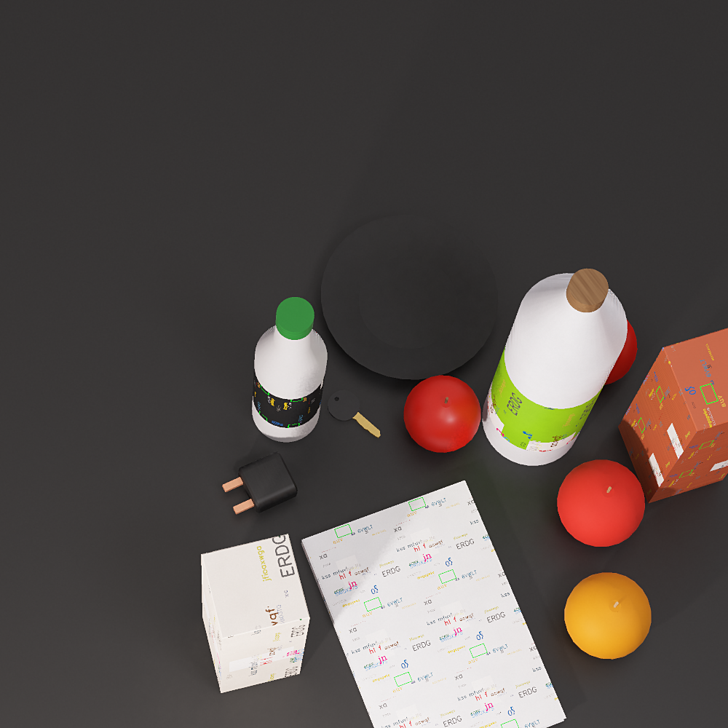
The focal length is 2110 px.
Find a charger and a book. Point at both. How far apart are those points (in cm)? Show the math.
Charger: at (264, 483), depth ≈ 182.7 cm
Book: at (431, 618), depth ≈ 180.8 cm
Offset in the image plane ≈ 18.3 cm
Depth offset = 182.7 - 180.8 = 1.9 cm
Straight-line distance = √(offset in the image plane² + depth offset²) = √(18.3² + 1.9²) = 18.4 cm
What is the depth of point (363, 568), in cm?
181.9
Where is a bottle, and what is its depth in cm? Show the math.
Position in the image: (553, 366)
Edges: (504, 347), (604, 384)
Size in pixels = √((604 - 504)² + (384 - 347)²) = 107 px
Physical size ≈ 8.6 cm
Depth = focal length · physical size / size in pixels = 2110 · 8.6 / 107 = 169.6 cm
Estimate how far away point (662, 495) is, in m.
1.858
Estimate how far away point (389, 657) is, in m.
1.794
